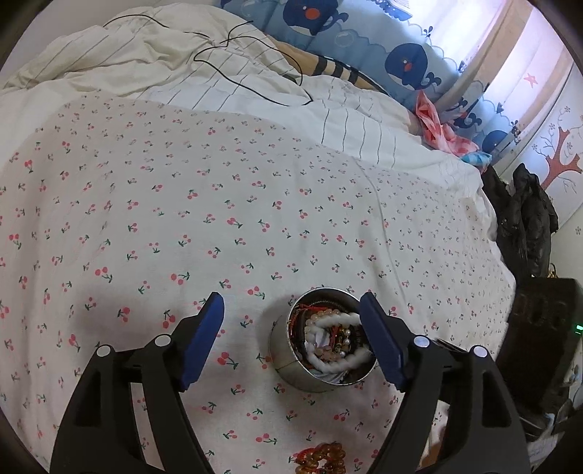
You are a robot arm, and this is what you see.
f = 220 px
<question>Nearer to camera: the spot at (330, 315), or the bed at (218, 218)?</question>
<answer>The spot at (330, 315).</answer>
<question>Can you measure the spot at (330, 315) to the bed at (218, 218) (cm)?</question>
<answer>16.1 centimetres.</answer>
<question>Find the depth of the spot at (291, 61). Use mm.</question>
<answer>619 millimetres.</answer>
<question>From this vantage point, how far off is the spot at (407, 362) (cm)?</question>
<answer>6.9 centimetres.</answer>
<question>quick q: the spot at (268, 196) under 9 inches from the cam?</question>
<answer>No.</answer>
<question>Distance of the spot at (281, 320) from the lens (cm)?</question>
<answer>19.9 centimetres.</answer>
